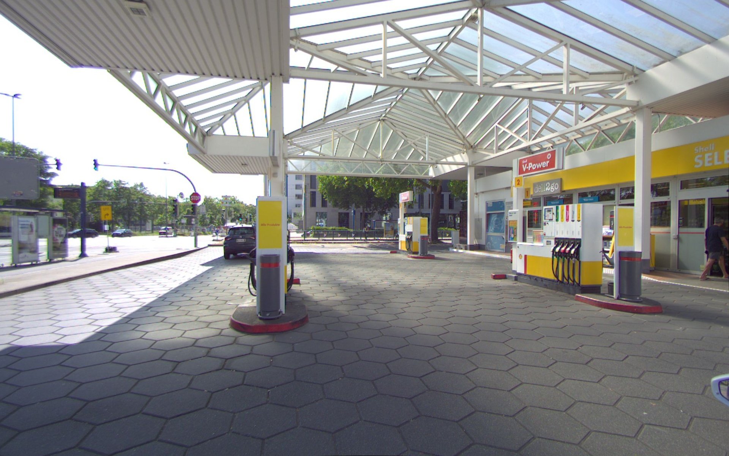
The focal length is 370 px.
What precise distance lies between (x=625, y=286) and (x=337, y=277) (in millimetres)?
6412

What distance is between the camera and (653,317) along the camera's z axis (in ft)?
20.3

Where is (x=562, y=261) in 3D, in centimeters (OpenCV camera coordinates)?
(443, 67, 850)

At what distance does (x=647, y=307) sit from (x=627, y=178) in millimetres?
7776

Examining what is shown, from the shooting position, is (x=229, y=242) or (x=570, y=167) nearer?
(x=570, y=167)

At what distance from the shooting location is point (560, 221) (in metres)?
8.53

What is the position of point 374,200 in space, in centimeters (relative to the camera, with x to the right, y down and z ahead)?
(138, -550, 6979)

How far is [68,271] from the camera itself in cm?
1141

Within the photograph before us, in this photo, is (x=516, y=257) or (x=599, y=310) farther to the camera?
(x=516, y=257)

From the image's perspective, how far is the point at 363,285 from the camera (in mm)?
8876

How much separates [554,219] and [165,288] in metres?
8.94

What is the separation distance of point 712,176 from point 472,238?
12.3m

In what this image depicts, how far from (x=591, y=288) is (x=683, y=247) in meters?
5.52

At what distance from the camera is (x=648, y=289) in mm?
8713

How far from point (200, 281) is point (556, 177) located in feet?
46.3

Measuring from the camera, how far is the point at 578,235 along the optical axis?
800cm

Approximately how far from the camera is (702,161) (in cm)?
1026

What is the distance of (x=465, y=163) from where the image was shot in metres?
22.2

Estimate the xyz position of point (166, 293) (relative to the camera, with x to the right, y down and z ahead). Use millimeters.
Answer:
(-4184, 1255, 7790)

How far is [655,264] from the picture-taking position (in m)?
11.9

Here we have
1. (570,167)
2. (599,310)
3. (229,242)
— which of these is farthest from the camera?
(229,242)

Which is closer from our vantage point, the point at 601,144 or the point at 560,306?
the point at 560,306

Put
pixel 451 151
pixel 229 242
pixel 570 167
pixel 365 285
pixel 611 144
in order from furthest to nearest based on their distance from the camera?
pixel 451 151, pixel 229 242, pixel 570 167, pixel 611 144, pixel 365 285
